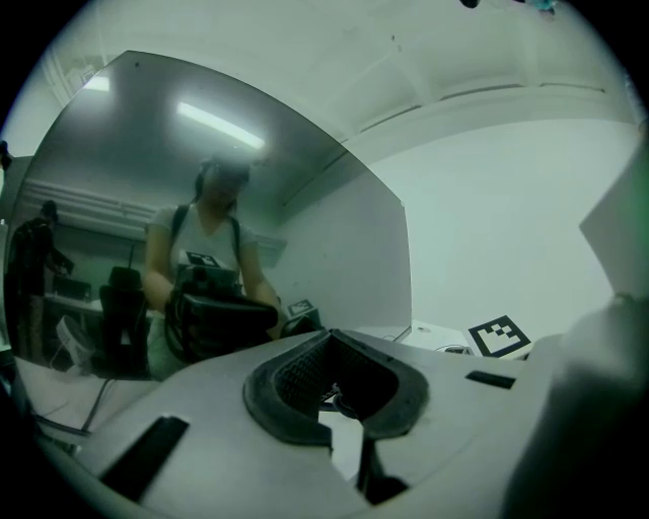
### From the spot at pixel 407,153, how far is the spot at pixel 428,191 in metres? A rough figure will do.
0.64 metres

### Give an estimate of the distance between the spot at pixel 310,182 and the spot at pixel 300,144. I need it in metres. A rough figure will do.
0.05 metres

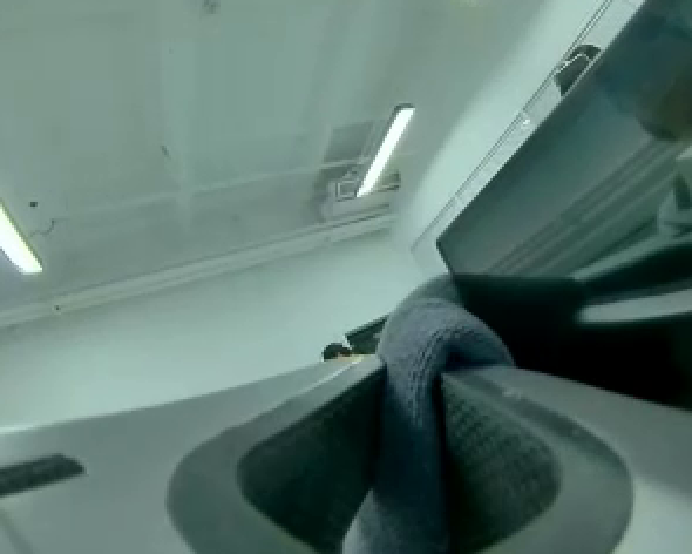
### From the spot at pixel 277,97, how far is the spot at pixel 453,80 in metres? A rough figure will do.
1.70 metres

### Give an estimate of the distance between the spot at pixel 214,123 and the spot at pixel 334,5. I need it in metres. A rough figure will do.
1.42 metres

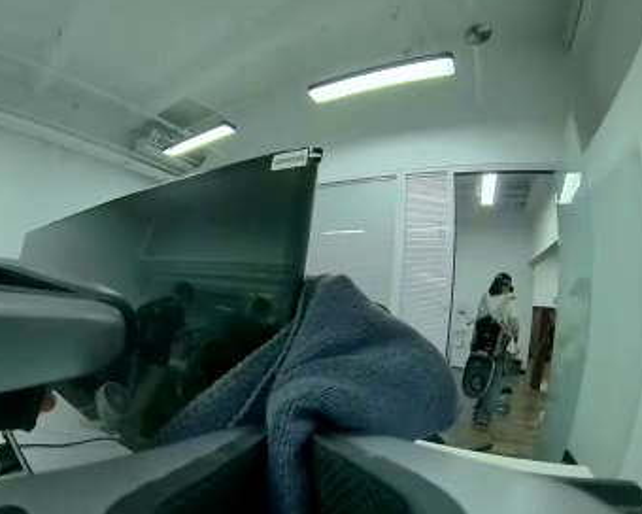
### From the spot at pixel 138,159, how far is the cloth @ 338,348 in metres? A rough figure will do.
4.72 metres

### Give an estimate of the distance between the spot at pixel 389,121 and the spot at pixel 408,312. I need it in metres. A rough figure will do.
1.94 metres

